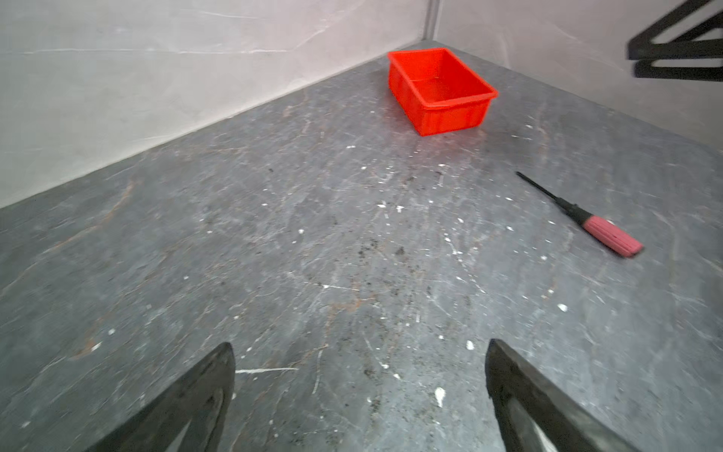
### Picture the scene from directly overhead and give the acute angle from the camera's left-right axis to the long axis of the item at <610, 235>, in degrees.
48 degrees.

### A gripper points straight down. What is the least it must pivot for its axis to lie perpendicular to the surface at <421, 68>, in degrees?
89 degrees.

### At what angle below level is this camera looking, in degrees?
52 degrees.

